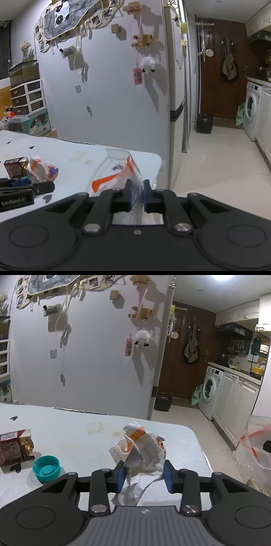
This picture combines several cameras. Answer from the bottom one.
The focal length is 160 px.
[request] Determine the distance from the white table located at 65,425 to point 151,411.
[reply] about 28.7 inches
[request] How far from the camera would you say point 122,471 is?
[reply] about 4.5 inches
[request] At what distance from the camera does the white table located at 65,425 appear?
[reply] about 14.4 inches
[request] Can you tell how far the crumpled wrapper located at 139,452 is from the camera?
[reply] about 5.1 inches
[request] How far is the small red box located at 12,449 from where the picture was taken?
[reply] about 8.5 inches
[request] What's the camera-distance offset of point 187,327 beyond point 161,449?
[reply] about 95.0 inches
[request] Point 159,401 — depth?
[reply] about 95.6 inches
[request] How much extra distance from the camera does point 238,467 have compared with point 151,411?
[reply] about 10.4 inches
